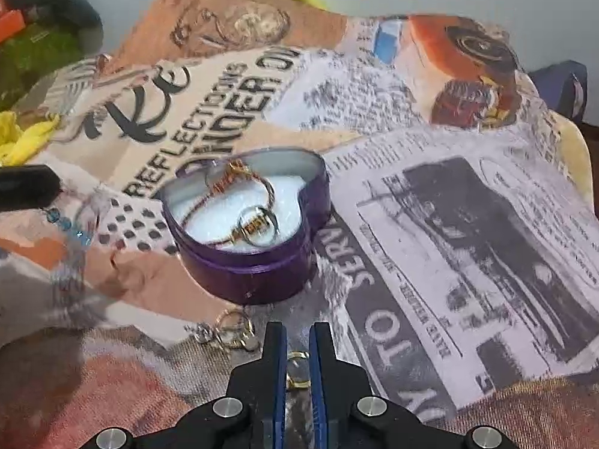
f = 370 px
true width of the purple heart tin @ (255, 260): 9.1 cm
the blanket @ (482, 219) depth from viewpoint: 21.1 cm
